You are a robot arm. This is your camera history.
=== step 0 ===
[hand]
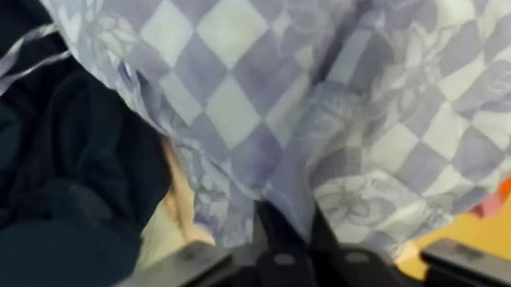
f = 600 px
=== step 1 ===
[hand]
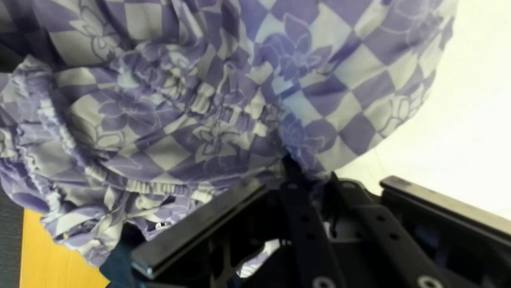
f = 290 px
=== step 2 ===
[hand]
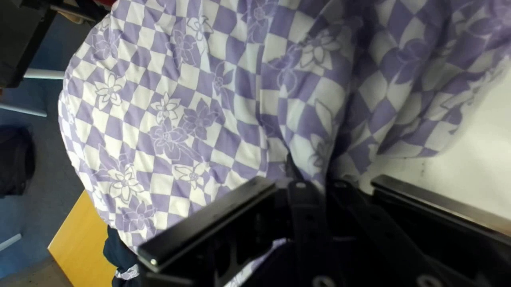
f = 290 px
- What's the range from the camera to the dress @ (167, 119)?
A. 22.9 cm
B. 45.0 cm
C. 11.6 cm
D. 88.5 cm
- A
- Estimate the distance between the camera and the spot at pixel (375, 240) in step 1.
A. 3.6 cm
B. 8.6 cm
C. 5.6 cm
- B
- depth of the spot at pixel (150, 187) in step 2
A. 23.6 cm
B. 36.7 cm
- A
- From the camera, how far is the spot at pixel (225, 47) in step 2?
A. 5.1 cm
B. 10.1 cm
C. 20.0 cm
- C
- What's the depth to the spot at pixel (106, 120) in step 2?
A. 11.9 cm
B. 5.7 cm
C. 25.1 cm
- C
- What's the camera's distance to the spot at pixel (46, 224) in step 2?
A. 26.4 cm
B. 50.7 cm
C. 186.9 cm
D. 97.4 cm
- C
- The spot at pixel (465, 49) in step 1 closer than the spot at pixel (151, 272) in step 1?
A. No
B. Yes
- A
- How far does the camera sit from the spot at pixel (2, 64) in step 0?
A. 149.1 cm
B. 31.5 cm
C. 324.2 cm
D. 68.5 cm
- B
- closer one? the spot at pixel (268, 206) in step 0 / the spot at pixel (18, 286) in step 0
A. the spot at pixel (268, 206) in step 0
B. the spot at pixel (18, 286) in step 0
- A
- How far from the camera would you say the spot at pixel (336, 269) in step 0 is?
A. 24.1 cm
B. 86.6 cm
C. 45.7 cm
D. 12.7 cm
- D
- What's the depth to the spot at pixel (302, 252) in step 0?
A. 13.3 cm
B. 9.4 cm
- A
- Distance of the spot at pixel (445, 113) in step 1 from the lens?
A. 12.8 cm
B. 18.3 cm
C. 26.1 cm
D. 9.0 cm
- B
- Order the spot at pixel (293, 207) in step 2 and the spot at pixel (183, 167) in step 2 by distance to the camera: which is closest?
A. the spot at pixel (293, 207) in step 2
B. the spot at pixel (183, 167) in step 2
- A
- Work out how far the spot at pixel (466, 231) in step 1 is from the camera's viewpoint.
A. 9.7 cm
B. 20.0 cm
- A
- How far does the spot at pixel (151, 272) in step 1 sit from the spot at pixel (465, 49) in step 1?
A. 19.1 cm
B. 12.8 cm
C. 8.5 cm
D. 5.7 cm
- A
